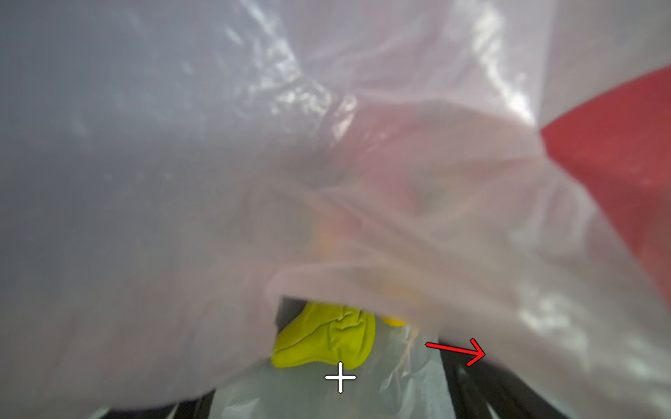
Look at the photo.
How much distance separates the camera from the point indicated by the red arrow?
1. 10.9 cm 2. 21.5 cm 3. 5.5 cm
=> 2
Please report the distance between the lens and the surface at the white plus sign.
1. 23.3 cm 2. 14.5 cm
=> 1
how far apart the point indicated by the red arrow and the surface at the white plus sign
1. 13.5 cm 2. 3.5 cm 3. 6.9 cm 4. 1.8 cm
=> 1
